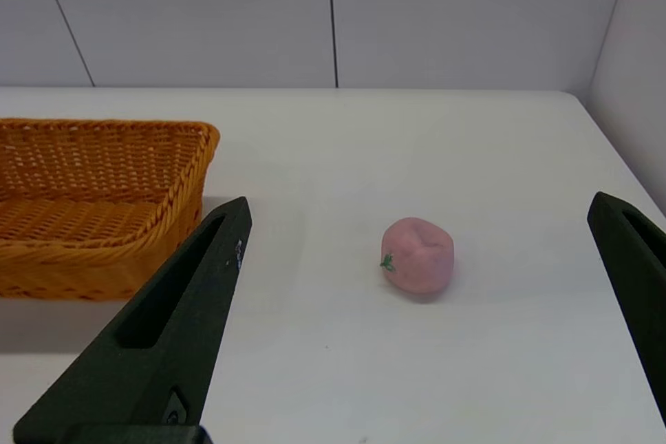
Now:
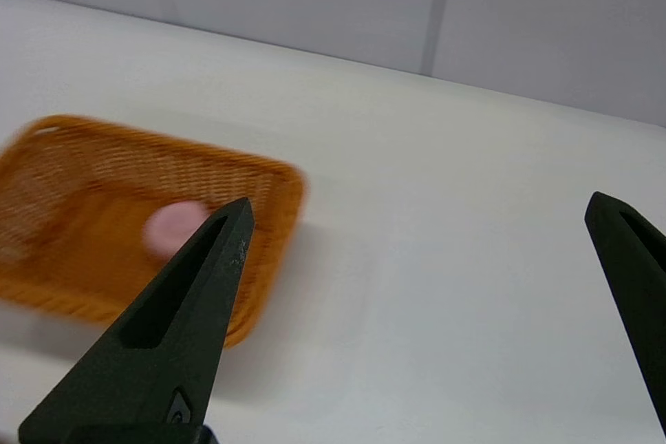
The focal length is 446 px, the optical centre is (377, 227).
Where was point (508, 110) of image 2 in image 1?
[419, 103]
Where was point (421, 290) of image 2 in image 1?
[356, 226]
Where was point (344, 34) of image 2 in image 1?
[255, 61]
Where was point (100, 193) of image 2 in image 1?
[2, 203]
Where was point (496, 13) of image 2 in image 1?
[384, 11]
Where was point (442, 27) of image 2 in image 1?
[341, 35]
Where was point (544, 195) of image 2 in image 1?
[466, 148]
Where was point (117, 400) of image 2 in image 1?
on the gripper
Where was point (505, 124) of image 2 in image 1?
[418, 111]
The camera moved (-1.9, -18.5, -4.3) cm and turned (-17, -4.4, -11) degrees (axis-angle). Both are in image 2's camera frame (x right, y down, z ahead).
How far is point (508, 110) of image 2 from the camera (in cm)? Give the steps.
Match in image 1: (419, 103)
Lens distortion: small
Corrected for the turn = (419, 103) rotated by (17, 4.4, 11) degrees = (503, -43)
Shift in y = -43 - 110 = -153 px
Pixels from centre = -43 - 227 = -270 px
Depth = (focal length * move down - pixels from centre * move ahead) / shift = (446 * (-18.5) - (-270) * (-4.3)) / (-153) = (-8251 - 1161) / (-153) = -9412 / (-153) = 61.5 cm
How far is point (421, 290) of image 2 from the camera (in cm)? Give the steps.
Match in image 1: (356, 226)
Lens distortion: small
Corrected for the turn = (356, 226) rotated by (17, 4.4, 11) degrees = (404, 89)
Shift in y = 89 - 290 = -201 px
Pixels from centre = 89 - 227 = -138 px
Depth = (focal length * move down - pixels from centre * move ahead) / shift = (446 * (-18.5) - (-138) * (-4.3)) / (-201) = (-8251 - 593.4) / (-201) = -8844.4 / (-201) = 44.0 cm
